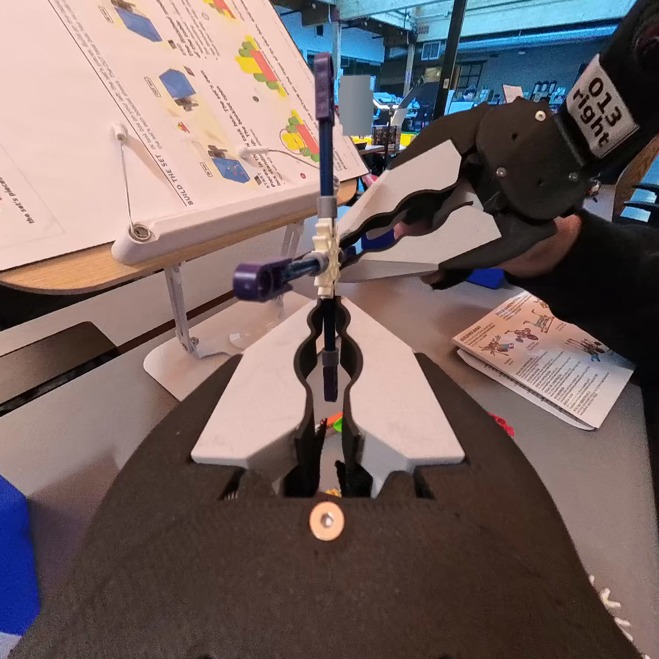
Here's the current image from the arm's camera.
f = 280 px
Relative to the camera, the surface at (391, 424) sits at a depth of 7.1cm.
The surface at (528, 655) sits 3.6cm from the camera.
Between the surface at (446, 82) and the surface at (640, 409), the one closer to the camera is the surface at (640, 409).
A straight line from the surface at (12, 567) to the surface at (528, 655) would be 26.0cm long.
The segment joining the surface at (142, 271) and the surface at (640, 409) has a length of 46.4cm.
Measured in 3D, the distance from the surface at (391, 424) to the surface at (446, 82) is 165.5cm.
